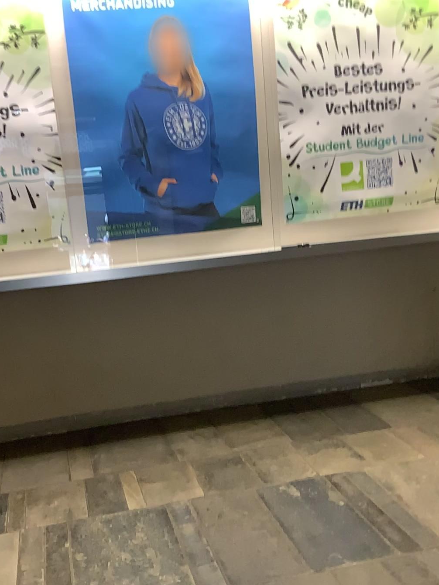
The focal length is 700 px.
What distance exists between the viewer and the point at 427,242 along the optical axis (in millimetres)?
3630

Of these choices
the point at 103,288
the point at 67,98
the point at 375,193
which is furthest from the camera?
the point at 375,193

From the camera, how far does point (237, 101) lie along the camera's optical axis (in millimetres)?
3244

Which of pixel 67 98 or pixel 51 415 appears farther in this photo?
pixel 51 415

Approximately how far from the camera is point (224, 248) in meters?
3.31

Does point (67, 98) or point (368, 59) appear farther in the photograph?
point (368, 59)

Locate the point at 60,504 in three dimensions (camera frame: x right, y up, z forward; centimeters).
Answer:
(-59, -79, 257)

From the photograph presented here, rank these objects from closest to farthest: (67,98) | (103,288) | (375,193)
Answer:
1. (67,98)
2. (103,288)
3. (375,193)

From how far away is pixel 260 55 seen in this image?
3235 mm

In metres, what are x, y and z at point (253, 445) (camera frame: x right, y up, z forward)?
(0.15, -0.65, 3.00)

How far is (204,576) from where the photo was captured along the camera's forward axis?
205cm

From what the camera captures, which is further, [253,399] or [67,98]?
[253,399]

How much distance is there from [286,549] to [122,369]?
4.72 ft

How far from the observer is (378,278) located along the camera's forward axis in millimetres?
3618

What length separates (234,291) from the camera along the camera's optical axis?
3444 millimetres

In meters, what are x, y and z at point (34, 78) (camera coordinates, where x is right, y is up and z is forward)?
(-0.80, 0.93, 3.01)

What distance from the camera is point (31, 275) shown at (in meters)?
3.07

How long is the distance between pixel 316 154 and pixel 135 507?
6.08 ft

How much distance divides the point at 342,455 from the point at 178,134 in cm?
159

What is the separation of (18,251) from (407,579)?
6.78ft

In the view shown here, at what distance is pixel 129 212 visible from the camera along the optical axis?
10.5 feet

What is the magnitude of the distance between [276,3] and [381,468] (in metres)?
2.10

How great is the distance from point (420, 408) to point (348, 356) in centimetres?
49
